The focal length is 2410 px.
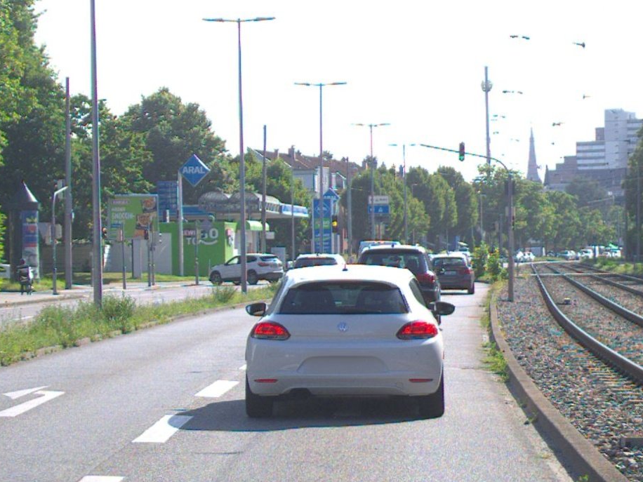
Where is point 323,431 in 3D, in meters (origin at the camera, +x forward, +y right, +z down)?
(20.93, 0.01, 1.65)

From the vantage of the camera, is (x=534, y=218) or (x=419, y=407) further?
(x=534, y=218)

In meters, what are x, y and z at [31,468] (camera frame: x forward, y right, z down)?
(17.33, -2.08, 1.63)

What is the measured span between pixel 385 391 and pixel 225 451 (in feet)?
7.06

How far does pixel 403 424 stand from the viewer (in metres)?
21.7

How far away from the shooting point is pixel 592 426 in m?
20.6

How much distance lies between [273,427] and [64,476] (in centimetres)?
437

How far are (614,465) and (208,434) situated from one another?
17.4 feet

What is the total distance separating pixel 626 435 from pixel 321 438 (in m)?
2.65

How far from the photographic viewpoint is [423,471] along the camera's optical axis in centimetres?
1710

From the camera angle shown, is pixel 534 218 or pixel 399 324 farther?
pixel 534 218

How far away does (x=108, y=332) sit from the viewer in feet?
141

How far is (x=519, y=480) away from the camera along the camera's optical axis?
53.2 feet

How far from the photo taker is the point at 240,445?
1942cm

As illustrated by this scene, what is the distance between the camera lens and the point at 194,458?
1805 centimetres

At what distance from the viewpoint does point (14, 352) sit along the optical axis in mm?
33697

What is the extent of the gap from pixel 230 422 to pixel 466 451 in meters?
3.86

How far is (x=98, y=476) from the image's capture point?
16699 mm

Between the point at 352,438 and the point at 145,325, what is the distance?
26.0 metres

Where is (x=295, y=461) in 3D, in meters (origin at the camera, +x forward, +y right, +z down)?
(17.70, -0.19, 1.61)
